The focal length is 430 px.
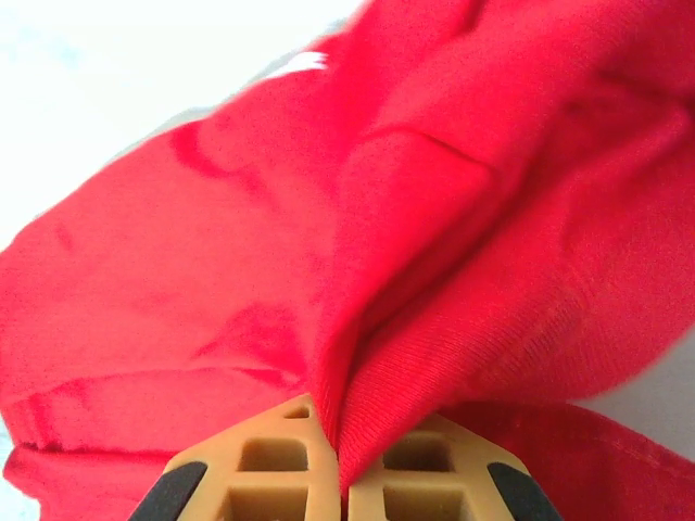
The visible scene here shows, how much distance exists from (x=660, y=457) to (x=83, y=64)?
1.082 ft

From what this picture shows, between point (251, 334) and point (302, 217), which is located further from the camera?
point (251, 334)

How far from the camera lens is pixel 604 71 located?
0.118m

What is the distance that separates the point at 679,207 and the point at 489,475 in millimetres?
107

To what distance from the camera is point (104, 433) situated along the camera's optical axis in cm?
31.4

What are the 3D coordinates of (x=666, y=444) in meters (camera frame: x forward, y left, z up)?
(0.141, -0.107, -0.062)

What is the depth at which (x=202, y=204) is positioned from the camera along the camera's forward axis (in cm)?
20.9

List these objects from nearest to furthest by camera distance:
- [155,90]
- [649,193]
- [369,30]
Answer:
1. [649,193]
2. [369,30]
3. [155,90]

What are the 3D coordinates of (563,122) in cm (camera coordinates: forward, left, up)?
(12.3, -6.3, 3.9)

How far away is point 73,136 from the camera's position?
26.8 centimetres

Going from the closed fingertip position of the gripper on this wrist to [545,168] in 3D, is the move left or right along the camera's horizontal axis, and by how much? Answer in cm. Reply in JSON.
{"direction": "right", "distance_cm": 5.7}

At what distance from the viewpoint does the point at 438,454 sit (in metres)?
0.071

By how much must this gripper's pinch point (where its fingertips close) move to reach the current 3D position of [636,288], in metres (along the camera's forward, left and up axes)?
(0.027, -0.083, 0.025)

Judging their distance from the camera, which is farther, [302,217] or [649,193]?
[302,217]

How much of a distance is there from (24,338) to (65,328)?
6.1 cm

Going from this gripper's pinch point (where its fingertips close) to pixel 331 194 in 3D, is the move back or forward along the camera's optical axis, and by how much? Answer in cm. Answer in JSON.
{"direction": "forward", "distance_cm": 7.6}

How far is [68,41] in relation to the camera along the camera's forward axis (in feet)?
0.817

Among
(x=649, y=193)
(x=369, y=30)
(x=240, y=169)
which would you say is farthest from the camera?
(x=240, y=169)

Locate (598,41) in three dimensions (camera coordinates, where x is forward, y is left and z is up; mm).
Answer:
(108, -65, 55)

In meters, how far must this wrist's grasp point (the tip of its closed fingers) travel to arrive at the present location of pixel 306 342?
0.104

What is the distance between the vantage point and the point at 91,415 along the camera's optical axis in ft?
1.039

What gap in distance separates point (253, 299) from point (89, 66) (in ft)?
0.560

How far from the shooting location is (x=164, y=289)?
235 millimetres

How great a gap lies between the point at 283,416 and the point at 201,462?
1.8 centimetres

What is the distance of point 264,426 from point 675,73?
0.452ft

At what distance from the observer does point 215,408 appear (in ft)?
0.802

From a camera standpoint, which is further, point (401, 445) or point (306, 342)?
point (306, 342)
